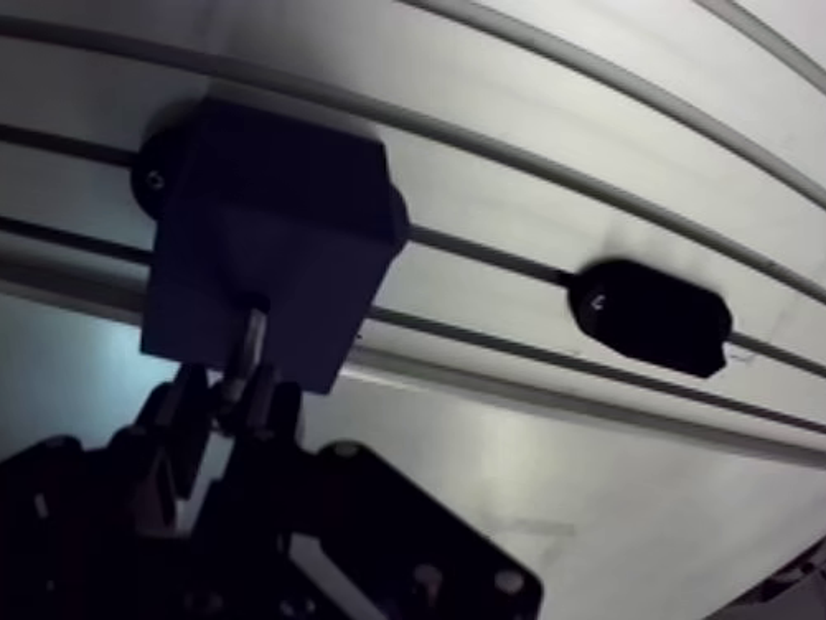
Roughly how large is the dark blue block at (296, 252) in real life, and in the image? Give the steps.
Physical size ≈ 7.4 cm
Edges: (159, 221), (385, 273)
Size in pixels = √((385 − 159)² + (273 − 221)²) = 232 px
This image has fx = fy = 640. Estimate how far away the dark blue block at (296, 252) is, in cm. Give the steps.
Depth = focal length × physical size ÷ size in pixels = 640 × 7.4 ÷ 232 = 20.4 cm
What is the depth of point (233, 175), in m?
0.20
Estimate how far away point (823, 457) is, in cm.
41.0
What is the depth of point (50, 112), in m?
0.23
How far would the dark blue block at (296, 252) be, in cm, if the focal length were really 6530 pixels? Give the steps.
Depth = focal length × physical size ÷ size in pixels = 6530 × 7.4 ÷ 232 = 208.3 cm
